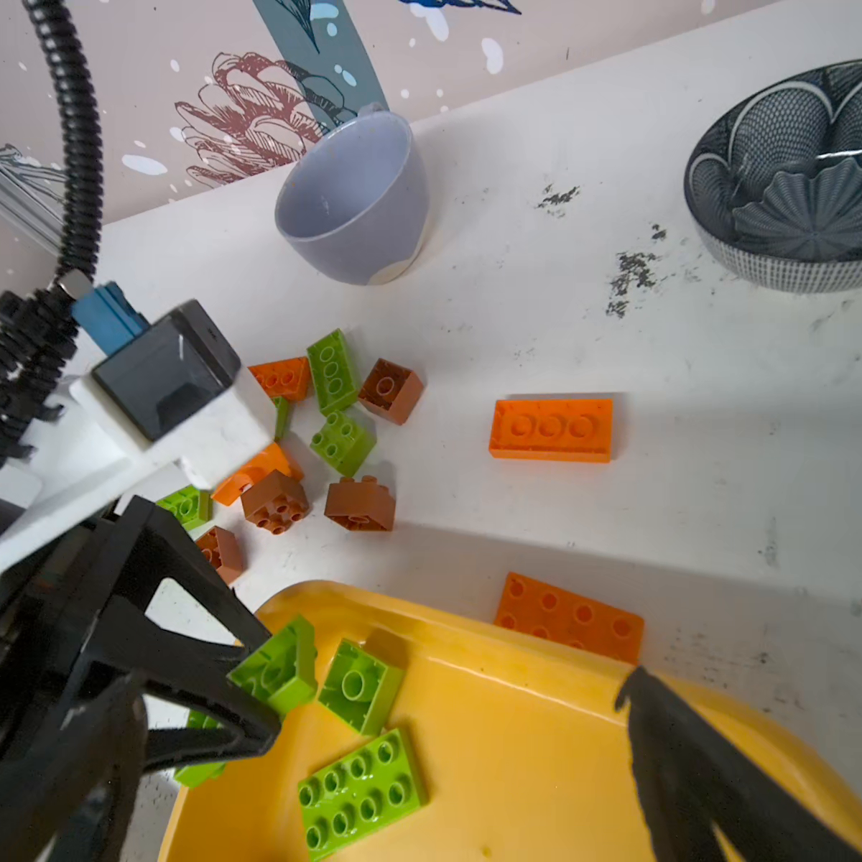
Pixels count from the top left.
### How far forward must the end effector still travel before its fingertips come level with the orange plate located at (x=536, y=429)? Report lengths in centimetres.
17.8cm

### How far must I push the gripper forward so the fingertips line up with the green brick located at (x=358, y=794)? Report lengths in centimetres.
7.1cm

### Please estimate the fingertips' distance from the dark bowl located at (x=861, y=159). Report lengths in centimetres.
32.4cm

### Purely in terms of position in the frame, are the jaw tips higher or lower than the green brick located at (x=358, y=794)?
higher

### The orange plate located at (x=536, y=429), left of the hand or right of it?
right

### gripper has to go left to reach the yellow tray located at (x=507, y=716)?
nope

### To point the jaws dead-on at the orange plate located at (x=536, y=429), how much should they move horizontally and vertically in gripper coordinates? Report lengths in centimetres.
right by 8.5cm; down by 3.7cm

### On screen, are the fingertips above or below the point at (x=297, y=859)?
above

